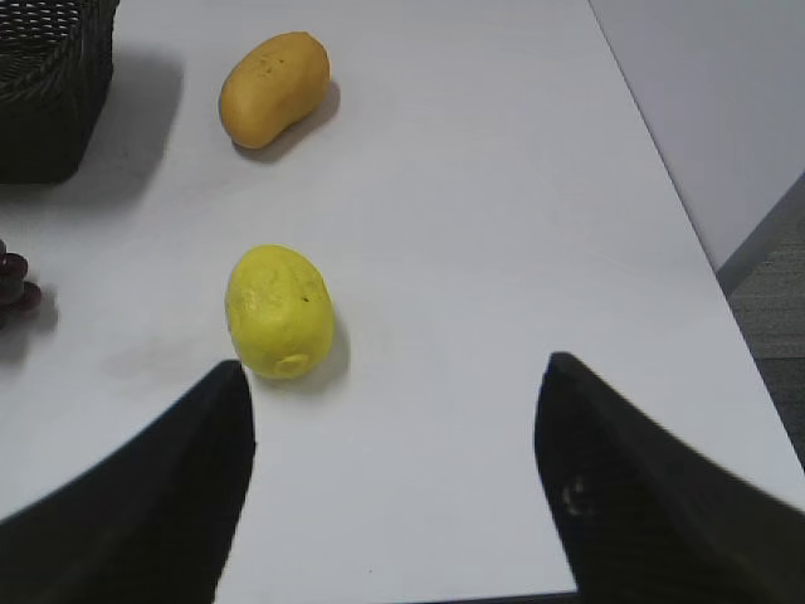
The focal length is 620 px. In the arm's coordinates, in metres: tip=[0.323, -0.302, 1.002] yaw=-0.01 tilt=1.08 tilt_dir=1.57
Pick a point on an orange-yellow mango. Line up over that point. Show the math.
Orange-yellow mango: pixel (274, 89)
Going straight down, the gripper lands: below the image
Gap right in the image ≈ -0.090 m
Gap up in the image ≈ 0.342 m
Image right, in the arm's axes = (cos(yaw), sin(yaw)) = (cos(-0.01), sin(-0.01)) = (1.000, -0.010)
Image up, in the arm's axes = (-sin(yaw), cos(yaw)) = (0.010, 1.000)
Move = gap right * image right + gap up * image up = -0.090 * (1.000, -0.010) + 0.342 * (0.010, 1.000) = (-0.087, 0.343) m
Goal = tip + move = (0.323, -0.302) + (-0.087, 0.343) = (0.236, 0.041) m
Distance to move = sqrt((-0.087)^2 + 0.343^2) = 0.354 m
Lined up before moving (within 0.02 m)? 0.354 >= 0.02, so no
